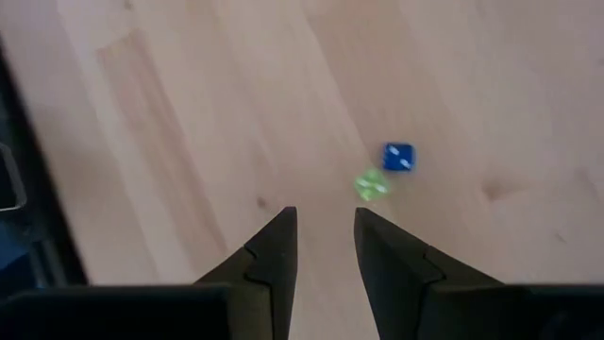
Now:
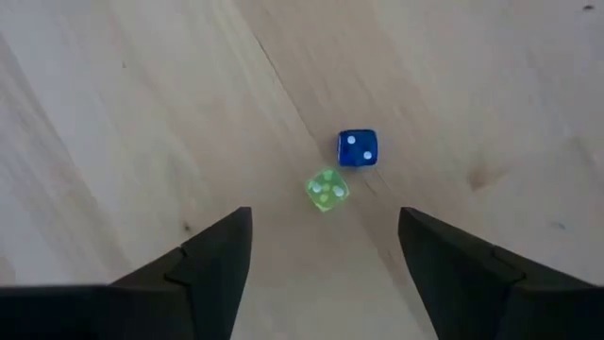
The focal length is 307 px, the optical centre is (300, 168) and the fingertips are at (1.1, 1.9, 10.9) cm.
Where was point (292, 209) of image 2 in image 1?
[341, 198]
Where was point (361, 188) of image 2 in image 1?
[399, 187]
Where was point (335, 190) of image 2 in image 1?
[377, 186]
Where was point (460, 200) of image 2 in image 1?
[478, 206]
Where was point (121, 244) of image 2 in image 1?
[214, 212]
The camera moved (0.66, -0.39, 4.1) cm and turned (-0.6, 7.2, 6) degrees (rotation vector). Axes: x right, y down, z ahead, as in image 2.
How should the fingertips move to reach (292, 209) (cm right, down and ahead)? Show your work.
Match in image 1: (341, 198)
Lens distortion: small
Without the rotation = (341, 198) rotated by (0.6, -7.2, -6) degrees = (305, 192)
Disparity in y = 192 - 209 = -17 px
Pixels from centre = 192 - 168 = 24 px
Depth = (focal length * move down - pixels from centre * move ahead) / disparity = (307 * (-0.39) - 24 * 4.1) / (-17) = (-119.73 - 98.4) / (-17) = -218.13 / (-17) = 12.8 cm
Right of the camera = (x - centre x) * depth / focal length = (292 - 300) * 12.8 / 307 = -0.3 cm
Down from the camera = (y - centre y) * depth / focal length = (209 - 168) * 12.8 / 307 = 1.7 cm
From the fingertips = (right, down, depth) - fingertips = (-0.3, 1.7, 12.8) - (1.1, 1.9, 10.9) = (-1.4, -0.2, 1.9) cm
Between the fingers? no
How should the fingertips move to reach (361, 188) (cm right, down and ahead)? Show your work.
Match in image 1: (399, 187)
Lens distortion: small
Without the rotation = (399, 187) rotated by (0.6, -7.2, -6) degrees = (359, 175)
Disparity in y = 175 - 188 = -13 px
Pixels from centre = 175 - 168 = 7 px
Depth = (focal length * move down - pixels from centre * move ahead) / disparity = (307 * (-0.39) - 7 * 4.1) / (-13) = (-119.73 - 28.7) / (-13) = -148.43 / (-13) = 11.4 cm
Right of the camera = (x - centre x) * depth / focal length = (361 - 300) * 11.4 / 307 = 2.3 cm
Down from the camera = (y - centre y) * depth / focal length = (188 - 168) * 11.4 / 307 = 0.7 cm
From the fingertips = (right, down, depth) - fingertips = (2.3, 0.7, 11.4) - (1.1, 1.9, 10.9) = (1.2, -1.2, 0.5) cm
Between the fingers? maybe
